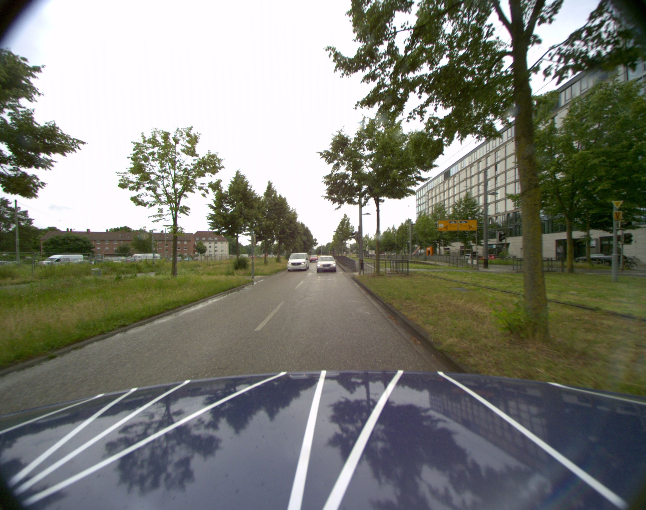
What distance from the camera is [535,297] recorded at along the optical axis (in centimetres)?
309

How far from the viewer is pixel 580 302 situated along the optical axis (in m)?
6.60

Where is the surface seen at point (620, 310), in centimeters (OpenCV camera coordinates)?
(734, 131, 562)

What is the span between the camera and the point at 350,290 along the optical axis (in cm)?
1046

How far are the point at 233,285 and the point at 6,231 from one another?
84.8m

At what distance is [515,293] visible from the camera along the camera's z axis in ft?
26.4

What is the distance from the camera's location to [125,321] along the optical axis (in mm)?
5760

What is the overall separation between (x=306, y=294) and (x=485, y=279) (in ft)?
32.4

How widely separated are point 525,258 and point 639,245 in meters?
44.3

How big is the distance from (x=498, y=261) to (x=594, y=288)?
28.4m

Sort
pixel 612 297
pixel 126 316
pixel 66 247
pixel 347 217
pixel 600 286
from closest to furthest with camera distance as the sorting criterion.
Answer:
pixel 126 316 < pixel 612 297 < pixel 600 286 < pixel 347 217 < pixel 66 247

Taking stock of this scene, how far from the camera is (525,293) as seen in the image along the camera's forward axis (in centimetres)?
324

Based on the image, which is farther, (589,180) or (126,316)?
(589,180)

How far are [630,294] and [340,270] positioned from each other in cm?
1798

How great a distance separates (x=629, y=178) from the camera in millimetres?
10803

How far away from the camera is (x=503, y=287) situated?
9552 millimetres

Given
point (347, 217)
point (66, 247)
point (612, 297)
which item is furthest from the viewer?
point (66, 247)

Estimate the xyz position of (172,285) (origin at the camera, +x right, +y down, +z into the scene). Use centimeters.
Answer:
(-772, 143, 1158)

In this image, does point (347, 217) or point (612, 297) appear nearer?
point (612, 297)

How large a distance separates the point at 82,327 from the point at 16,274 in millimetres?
17380

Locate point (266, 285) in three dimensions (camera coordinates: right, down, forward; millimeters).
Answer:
(-3297, 1595, 12913)

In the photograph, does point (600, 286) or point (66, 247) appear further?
point (66, 247)

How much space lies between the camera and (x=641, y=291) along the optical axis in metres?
8.28
